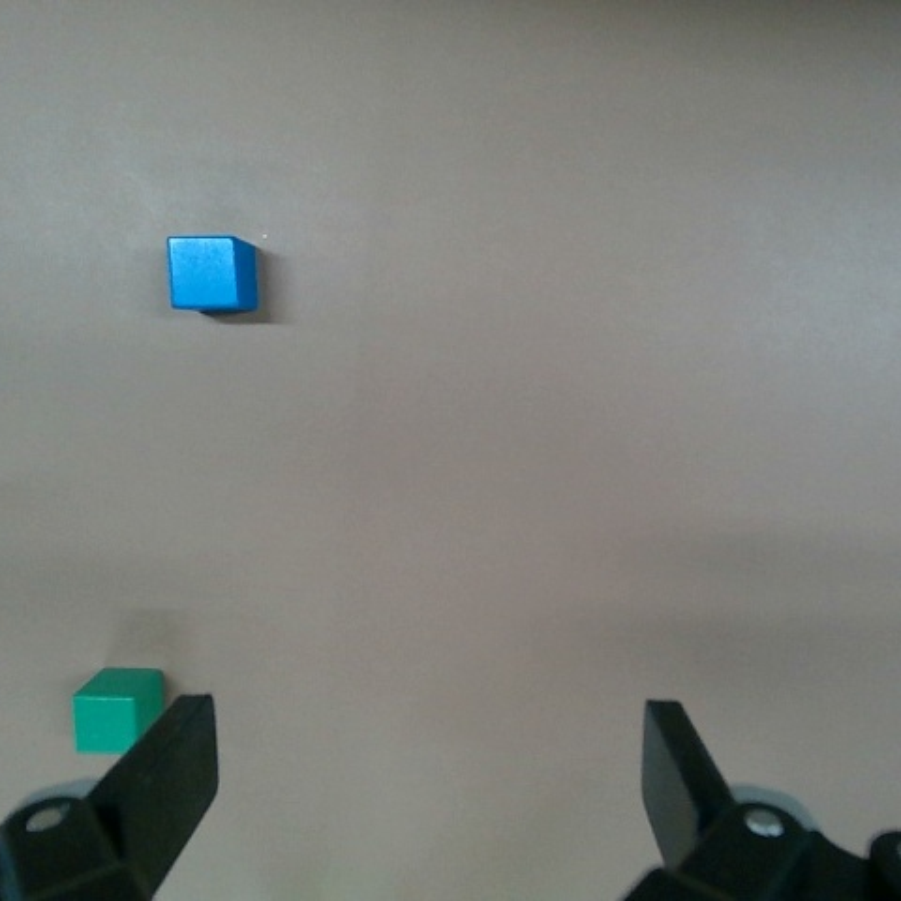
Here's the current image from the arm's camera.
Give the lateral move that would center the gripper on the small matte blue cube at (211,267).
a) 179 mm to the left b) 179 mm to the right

a

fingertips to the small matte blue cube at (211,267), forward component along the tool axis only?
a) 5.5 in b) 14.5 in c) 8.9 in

b

